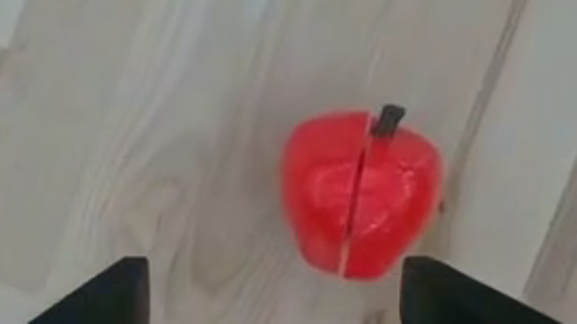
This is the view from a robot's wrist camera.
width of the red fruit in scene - 54 mm
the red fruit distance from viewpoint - 229 mm
